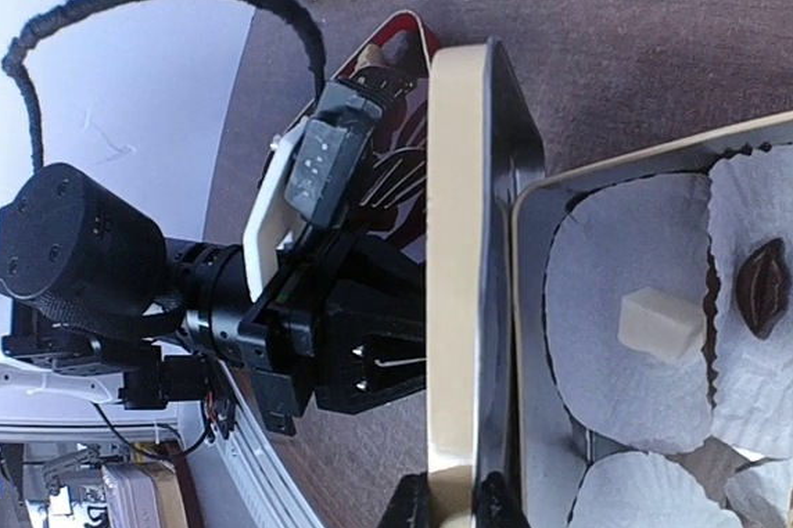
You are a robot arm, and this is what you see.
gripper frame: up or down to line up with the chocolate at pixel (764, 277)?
up

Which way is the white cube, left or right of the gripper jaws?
right

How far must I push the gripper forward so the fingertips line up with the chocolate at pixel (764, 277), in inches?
1.7

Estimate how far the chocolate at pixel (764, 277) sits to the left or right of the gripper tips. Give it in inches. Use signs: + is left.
-3.7

